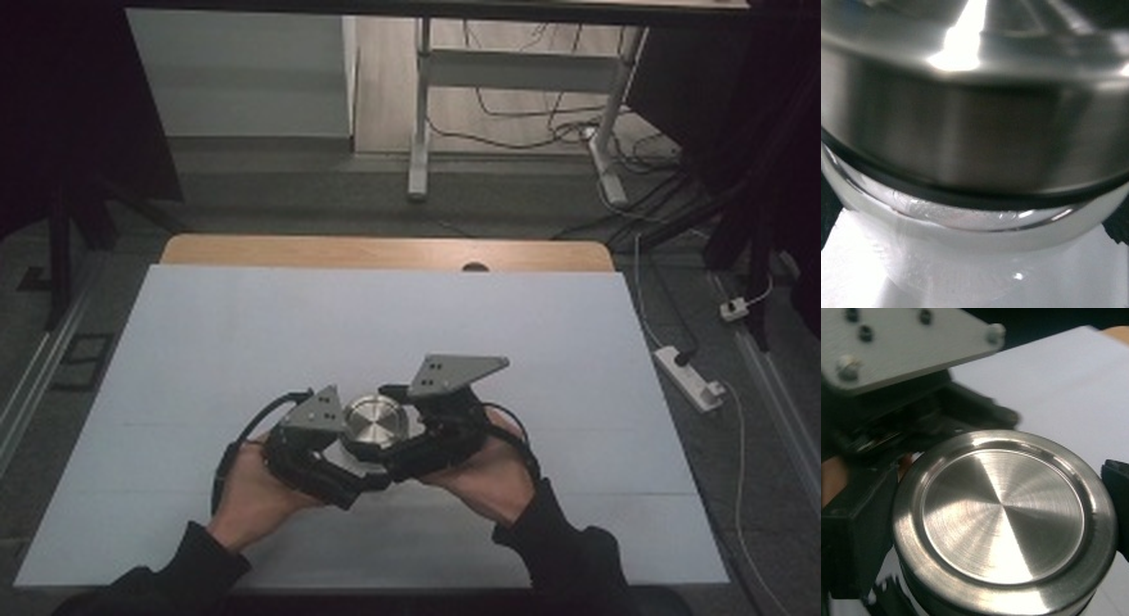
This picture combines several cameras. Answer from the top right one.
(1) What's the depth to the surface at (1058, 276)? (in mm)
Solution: 175
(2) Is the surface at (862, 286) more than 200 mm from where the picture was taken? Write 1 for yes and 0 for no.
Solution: 0
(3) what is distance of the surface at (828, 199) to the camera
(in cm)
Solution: 8.0
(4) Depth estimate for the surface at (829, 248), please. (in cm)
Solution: 15.6
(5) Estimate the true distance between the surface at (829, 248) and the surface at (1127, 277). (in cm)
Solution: 18.4
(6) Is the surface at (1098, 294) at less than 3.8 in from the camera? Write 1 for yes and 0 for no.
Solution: 0
